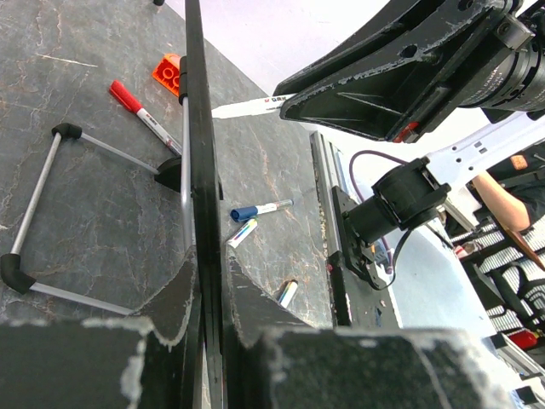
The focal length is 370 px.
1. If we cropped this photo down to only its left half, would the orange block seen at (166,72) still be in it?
Yes.
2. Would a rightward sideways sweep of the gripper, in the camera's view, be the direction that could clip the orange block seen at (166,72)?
No.
